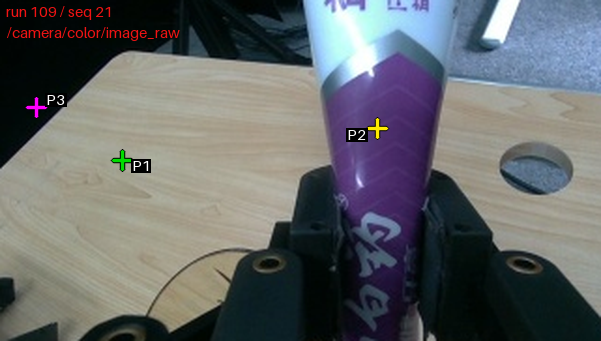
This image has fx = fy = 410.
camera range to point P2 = 0.080m
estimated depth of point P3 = 1.081m
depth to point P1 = 0.449m
